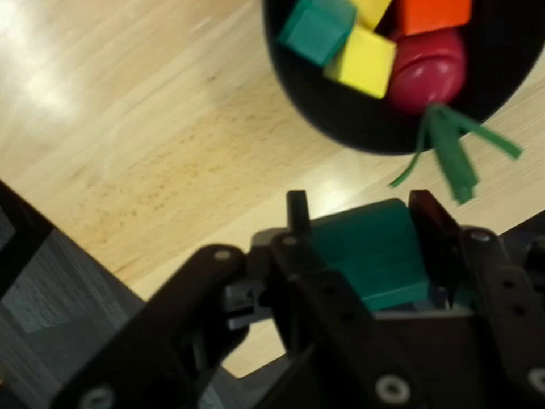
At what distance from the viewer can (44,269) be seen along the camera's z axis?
4.264 ft

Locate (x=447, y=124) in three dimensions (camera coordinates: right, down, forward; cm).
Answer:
(10.7, -4.9, 24.8)

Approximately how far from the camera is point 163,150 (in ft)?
1.130

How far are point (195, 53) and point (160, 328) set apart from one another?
0.261 meters

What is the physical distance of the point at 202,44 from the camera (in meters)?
0.309

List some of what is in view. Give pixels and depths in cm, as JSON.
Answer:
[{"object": "dark red beetroot", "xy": [427, 67], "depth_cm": 24.7}, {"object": "green block", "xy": [370, 250], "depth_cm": 14.4}]

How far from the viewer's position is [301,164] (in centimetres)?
34.9

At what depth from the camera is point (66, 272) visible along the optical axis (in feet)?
4.289

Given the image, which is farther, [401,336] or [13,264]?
[13,264]

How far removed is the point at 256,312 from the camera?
0.119m

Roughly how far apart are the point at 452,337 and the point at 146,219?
1.058ft

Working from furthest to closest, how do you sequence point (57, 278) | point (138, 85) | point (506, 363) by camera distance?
point (57, 278), point (138, 85), point (506, 363)

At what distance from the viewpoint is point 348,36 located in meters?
0.243

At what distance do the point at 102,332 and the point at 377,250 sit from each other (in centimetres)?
145.7

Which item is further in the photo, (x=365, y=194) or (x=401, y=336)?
(x=365, y=194)

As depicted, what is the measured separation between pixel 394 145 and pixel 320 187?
106 millimetres

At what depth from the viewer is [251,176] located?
353 millimetres

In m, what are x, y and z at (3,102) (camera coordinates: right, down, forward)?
(-0.200, -0.076, 0.330)
